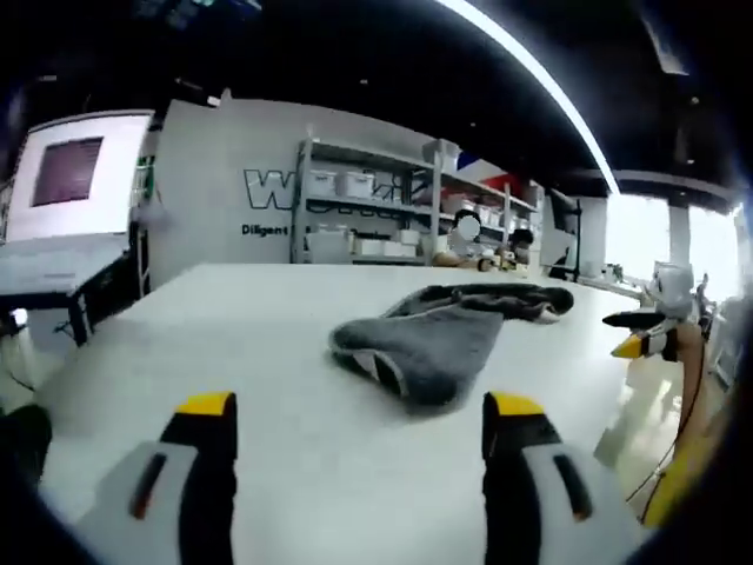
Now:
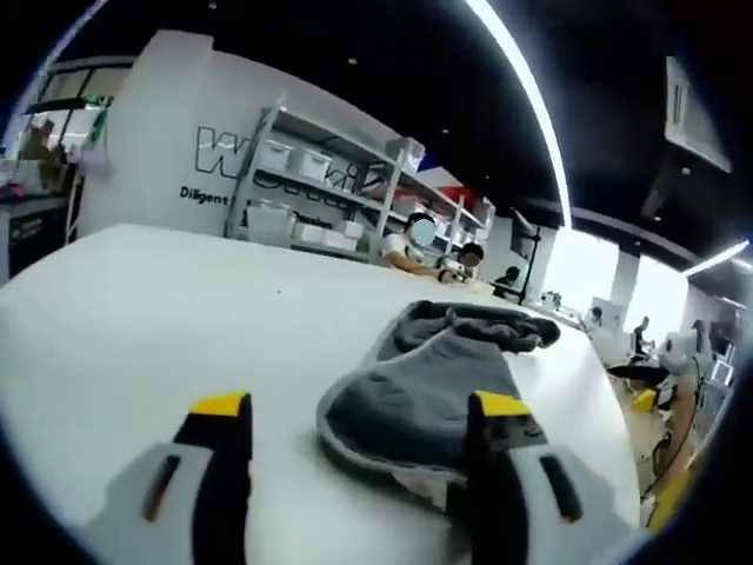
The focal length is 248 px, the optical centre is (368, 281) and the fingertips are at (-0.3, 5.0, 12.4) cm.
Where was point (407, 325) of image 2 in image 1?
[414, 305]
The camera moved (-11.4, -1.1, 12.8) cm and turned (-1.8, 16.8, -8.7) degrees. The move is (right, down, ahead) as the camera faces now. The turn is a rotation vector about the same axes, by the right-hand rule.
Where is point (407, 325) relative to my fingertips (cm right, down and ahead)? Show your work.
In image 1: (414, 305)
Lens distortion: small
Without the rotation = (414, 305) rotated by (1.8, -16.8, 8.7) degrees = (337, 298)
Parallax in x = 337 - 407 = -70 px
Pixels from centre = 337 - 368 = -31 px
Depth = (focal length * move right - pixels from centre * move ahead) / parallax = (248 * (-11.4) - (-31) * 12.8) / (-70) = (-2827.2 - (-396.8)) / (-70) = -2430.4 / (-70) = 34.7 cm
Right of the camera ≈ 5.6 cm
Down from the camera ≈ 6.3 cm
From the fingertips = (right, down, depth) - fingertips = (5.6, 6.3, 34.7) - (-0.3, 5.0, 12.4) = (5.9, 1.3, 22.3) cm
Would the fingertips close on that exact spot? no
